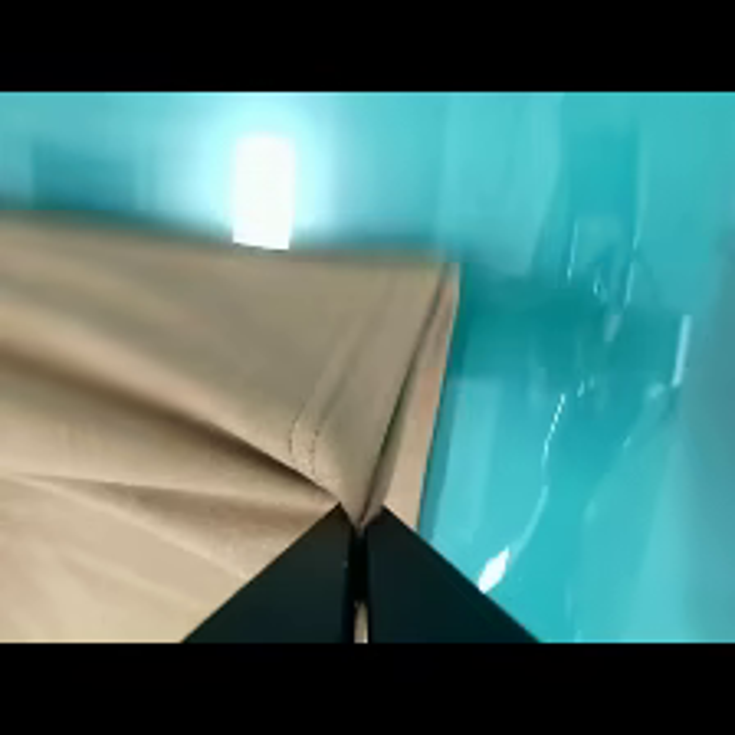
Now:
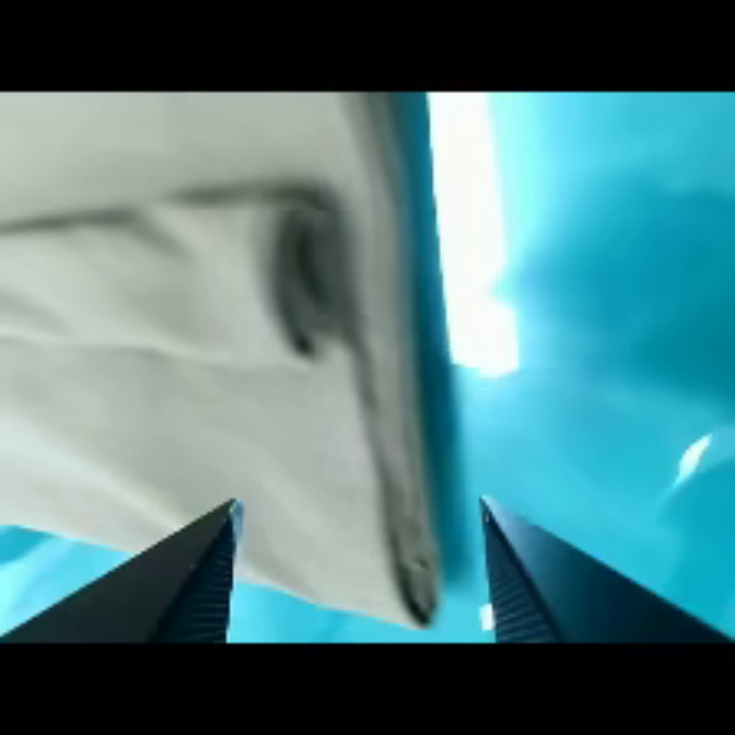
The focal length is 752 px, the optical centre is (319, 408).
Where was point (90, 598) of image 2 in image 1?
on the gripper
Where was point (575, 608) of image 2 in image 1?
on the gripper
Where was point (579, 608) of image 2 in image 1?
on the gripper
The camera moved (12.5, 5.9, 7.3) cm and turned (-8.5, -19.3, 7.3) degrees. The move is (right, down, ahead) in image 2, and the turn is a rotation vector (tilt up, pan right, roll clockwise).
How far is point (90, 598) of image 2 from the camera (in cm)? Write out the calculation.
In image 1: it moves with the camera, so can't triangulate
Estimated depth ≈ 11.8 cm
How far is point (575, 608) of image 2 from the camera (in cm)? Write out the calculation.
In image 1: it moves with the camera, so can't triangulate
Estimated depth ≈ 11.8 cm
